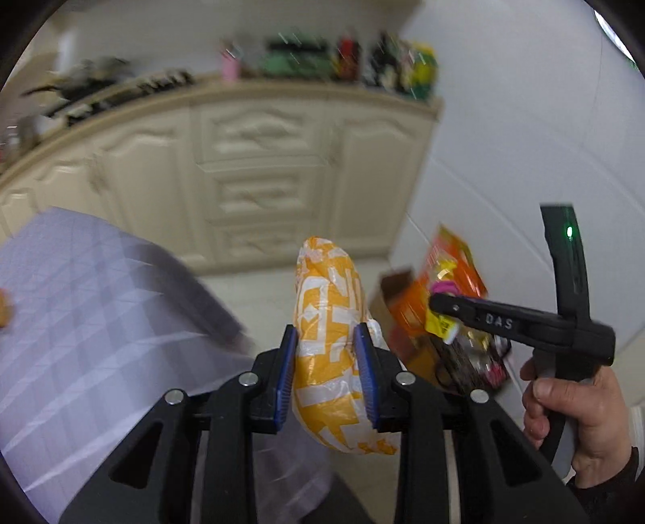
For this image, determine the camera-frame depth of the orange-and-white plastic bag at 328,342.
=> 0.112 meters
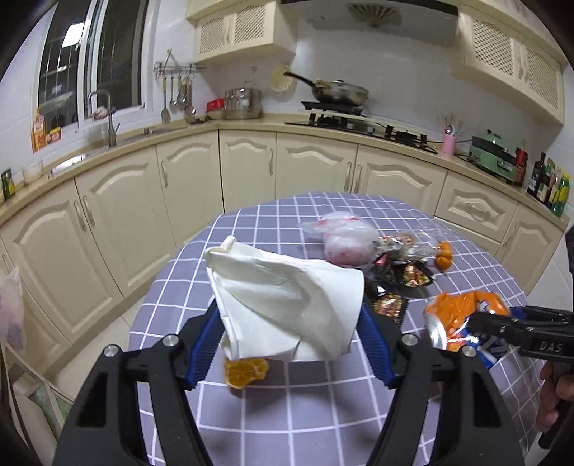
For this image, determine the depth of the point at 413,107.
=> 1.032 meters
